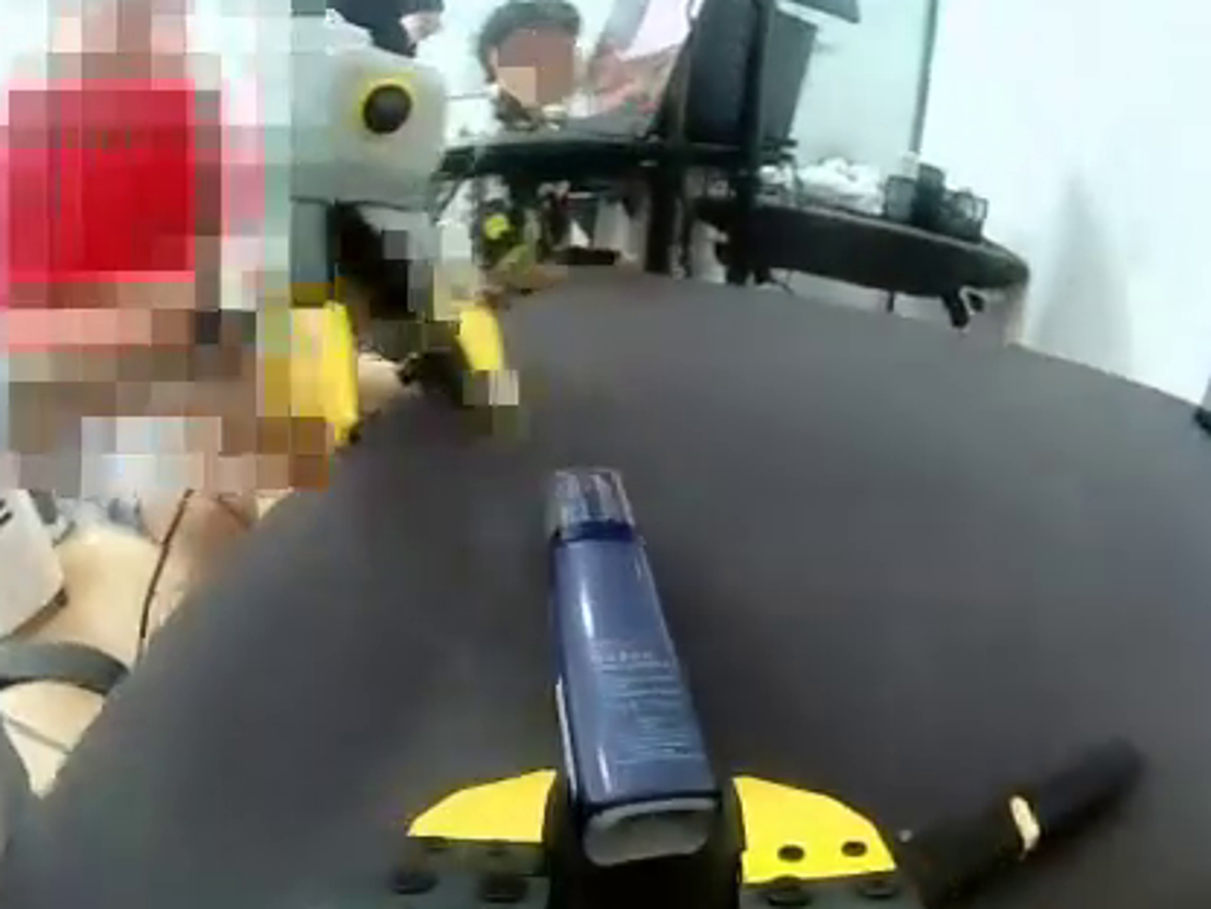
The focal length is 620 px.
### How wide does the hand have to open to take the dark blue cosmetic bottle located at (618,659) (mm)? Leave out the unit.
25

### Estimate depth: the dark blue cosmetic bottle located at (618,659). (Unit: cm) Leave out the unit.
12.6

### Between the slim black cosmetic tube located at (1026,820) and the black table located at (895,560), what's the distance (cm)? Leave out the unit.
11.3

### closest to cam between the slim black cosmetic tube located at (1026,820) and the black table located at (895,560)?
slim black cosmetic tube

